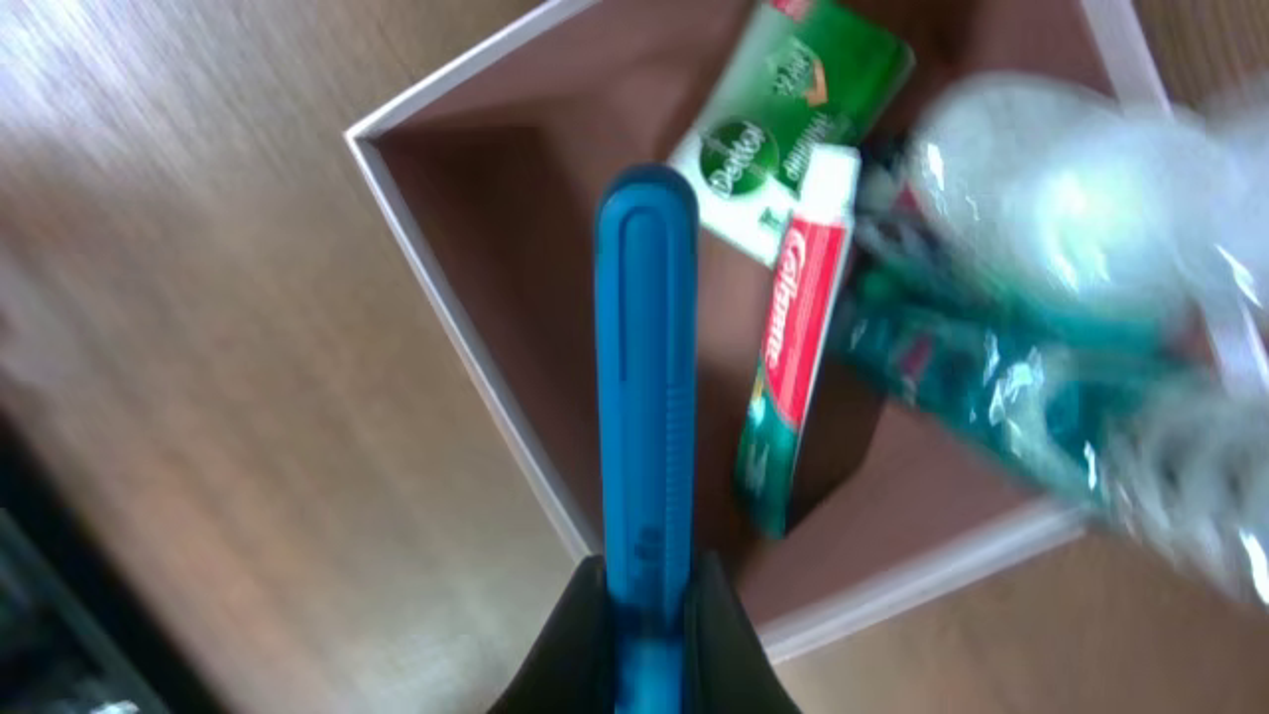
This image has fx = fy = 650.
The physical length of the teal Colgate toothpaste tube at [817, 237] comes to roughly 14.4 centimetres.
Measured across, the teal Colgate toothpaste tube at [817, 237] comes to 2.0 centimetres.
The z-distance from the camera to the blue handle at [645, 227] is 6.2 centimetres.
